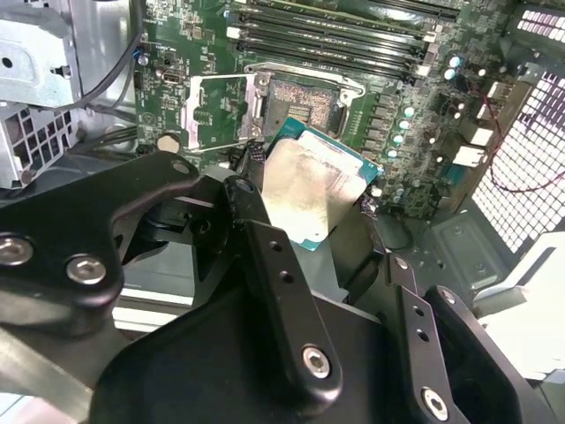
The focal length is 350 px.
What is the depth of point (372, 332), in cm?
8.6
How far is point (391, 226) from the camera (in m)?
0.35
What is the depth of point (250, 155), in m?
0.13
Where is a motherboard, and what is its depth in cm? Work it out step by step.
Location: (380, 74)
Endpoints: (137, 109), (484, 109)
Size in the image = 484 - 137 = 347 px
Actual size: about 29.6 cm
Distance = focal length * actual size / size in the image = 350 * 29.6 / 347 = 29.9 cm
